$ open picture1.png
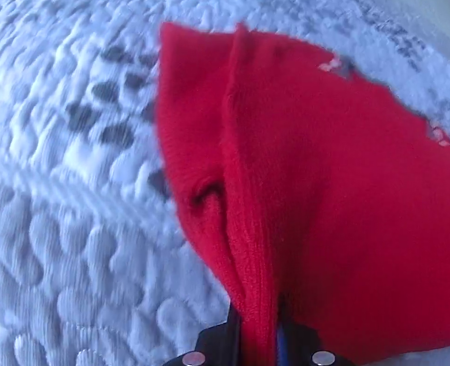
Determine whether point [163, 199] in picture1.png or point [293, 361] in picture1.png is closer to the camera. point [293, 361] in picture1.png
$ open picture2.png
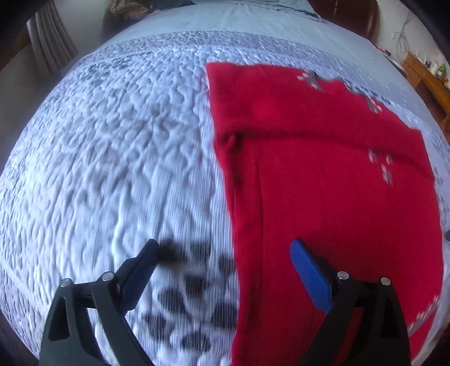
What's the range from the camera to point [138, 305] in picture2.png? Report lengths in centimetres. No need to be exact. 9
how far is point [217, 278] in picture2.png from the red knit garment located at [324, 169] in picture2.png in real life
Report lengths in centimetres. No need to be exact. 14
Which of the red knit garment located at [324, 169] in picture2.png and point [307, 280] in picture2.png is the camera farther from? red knit garment located at [324, 169] in picture2.png
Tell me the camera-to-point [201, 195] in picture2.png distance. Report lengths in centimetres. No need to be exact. 14
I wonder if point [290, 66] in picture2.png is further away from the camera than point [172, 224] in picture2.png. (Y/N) Y
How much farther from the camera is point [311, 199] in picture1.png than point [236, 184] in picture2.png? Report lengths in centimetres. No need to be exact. 3
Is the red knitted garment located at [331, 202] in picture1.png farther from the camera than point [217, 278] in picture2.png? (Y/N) Y
